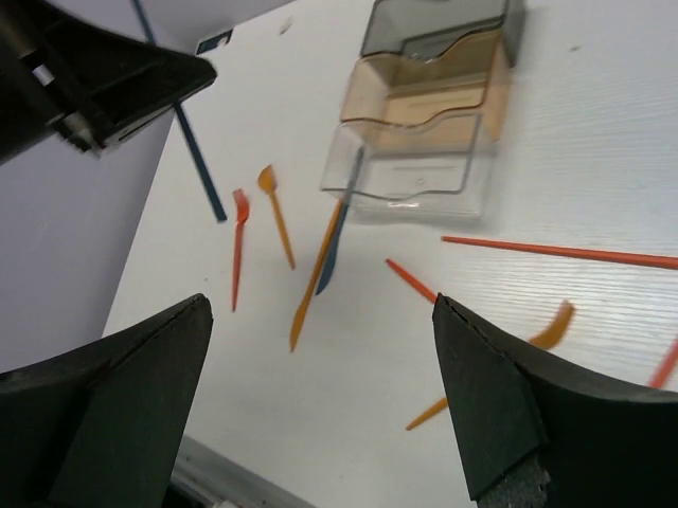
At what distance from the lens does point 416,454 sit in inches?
14.45

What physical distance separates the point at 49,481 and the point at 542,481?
0.085 meters

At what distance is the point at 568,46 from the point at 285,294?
0.398 meters

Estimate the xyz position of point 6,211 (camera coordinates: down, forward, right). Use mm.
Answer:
(-78, 654, -531)

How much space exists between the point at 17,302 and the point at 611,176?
0.834 m

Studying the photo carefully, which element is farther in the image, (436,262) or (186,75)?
(436,262)

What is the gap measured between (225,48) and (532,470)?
2.876 ft

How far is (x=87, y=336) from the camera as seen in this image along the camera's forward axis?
29.80 inches

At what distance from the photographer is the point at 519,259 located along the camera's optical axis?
0.365m

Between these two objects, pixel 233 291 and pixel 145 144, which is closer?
pixel 233 291

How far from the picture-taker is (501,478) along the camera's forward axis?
3.50 inches

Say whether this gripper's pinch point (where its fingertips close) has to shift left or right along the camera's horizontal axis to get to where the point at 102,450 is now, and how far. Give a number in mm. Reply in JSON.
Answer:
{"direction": "left", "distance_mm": 41}

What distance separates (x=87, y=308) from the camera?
755mm

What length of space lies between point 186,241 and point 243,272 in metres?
0.160

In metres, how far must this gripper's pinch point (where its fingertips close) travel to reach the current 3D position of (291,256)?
0.380

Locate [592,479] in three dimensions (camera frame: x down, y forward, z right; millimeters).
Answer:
(33, 61, 38)

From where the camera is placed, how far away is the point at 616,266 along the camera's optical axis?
0.321 metres

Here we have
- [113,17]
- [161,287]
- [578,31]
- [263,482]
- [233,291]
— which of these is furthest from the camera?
[113,17]

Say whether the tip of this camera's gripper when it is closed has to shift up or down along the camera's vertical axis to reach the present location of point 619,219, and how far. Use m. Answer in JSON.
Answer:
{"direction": "up", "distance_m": 0.049}

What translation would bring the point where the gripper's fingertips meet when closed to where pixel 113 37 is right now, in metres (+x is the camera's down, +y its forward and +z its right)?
(-0.148, 0.093, -0.127)

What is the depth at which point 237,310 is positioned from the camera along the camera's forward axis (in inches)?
21.80

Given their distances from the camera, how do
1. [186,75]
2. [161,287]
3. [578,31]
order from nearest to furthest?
[186,75] < [578,31] < [161,287]

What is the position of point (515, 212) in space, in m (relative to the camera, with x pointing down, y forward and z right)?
(-0.044, 0.379, 0.161)

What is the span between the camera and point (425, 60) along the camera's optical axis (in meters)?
0.435

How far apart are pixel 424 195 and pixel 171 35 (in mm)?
763

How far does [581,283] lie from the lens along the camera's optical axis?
33.1 centimetres
